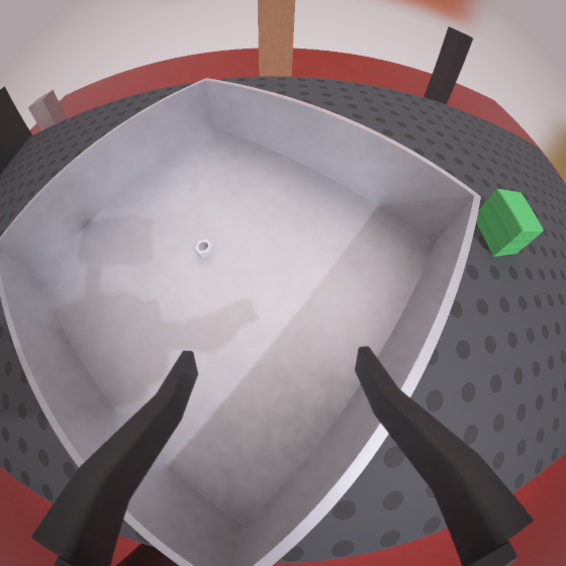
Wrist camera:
how far do the fingers have to go forward to get to the nut
[A] 8.3cm [B] 12.4cm [C] 5.5cm
[B]
Tell me how much farther the gripper must advance to line up with the block.
[A] 10.6cm [B] 2.6cm [C] 5.2cm
[A]
sideways and vertical correction to aim the gripper at the block?
[A] 24.2cm to the left / 6.2cm down [B] 24.2cm to the right / 6.2cm up [C] 24.2cm to the left / 6.2cm up [D] 24.2cm to the right / 6.2cm down
[B]
